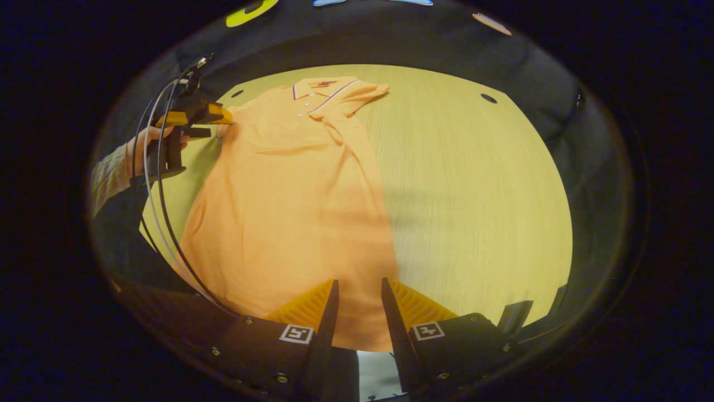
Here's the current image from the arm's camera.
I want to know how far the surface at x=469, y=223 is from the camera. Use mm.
Roughly 186 mm.
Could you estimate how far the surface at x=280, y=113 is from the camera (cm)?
Estimated at 29.8 cm.
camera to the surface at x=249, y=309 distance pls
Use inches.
Estimated at 5.9 in.
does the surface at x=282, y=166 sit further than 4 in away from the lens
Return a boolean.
true
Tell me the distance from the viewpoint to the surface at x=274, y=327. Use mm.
It's 62 mm away.
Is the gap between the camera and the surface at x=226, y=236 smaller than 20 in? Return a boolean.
true
